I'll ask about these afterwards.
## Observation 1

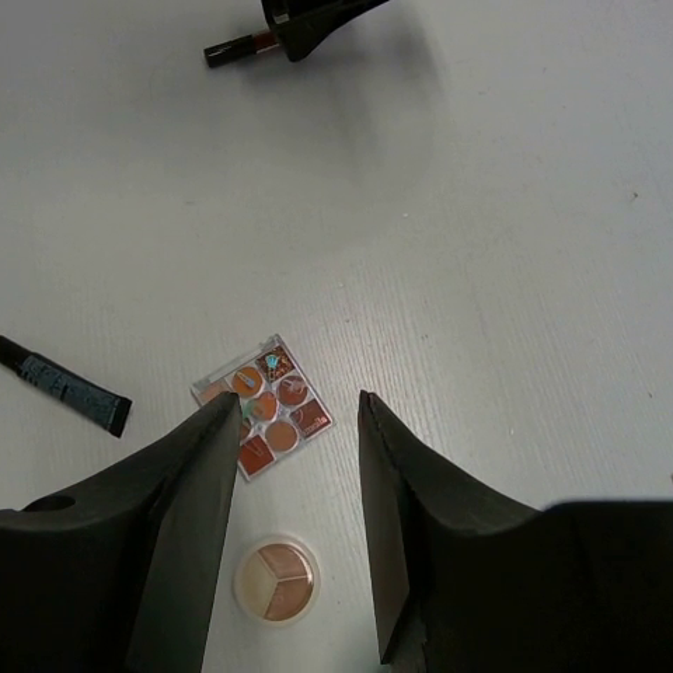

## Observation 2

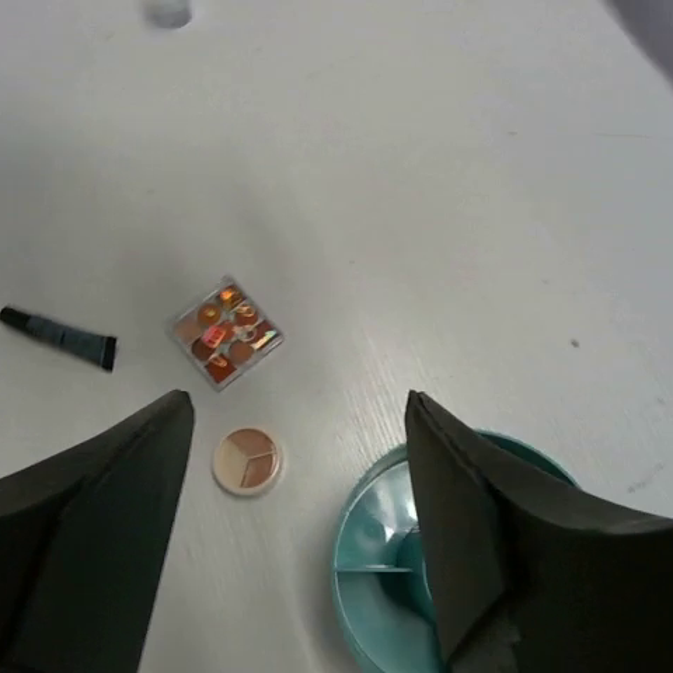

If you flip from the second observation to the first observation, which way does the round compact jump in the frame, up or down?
Down.
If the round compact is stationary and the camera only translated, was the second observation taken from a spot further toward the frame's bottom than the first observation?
Yes.
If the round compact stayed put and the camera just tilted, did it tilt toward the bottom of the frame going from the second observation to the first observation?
No.
